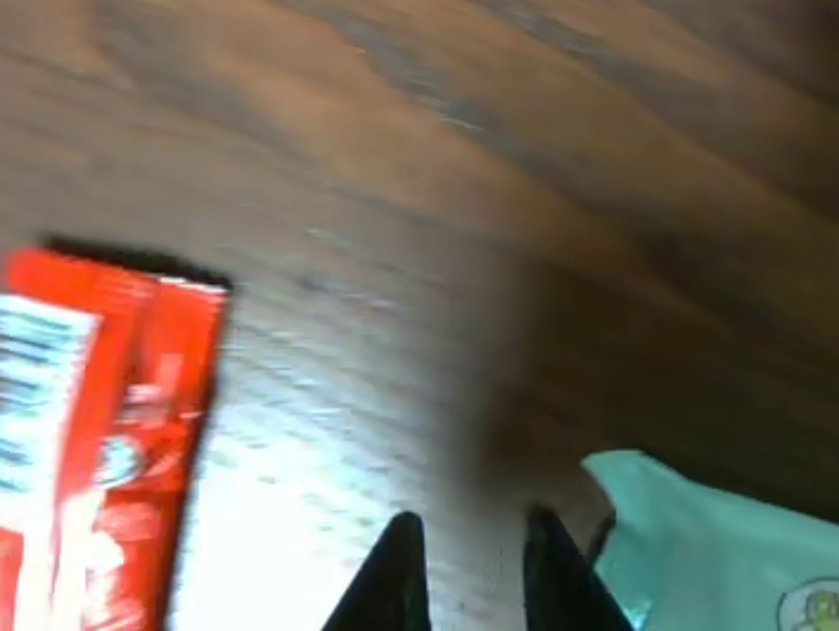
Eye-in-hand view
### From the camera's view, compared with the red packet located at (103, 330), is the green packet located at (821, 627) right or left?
Right

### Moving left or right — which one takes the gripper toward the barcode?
Left

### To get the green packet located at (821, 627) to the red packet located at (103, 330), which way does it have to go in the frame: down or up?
Up

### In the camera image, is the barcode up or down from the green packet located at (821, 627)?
Up

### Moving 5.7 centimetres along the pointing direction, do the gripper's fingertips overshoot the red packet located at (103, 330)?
Yes

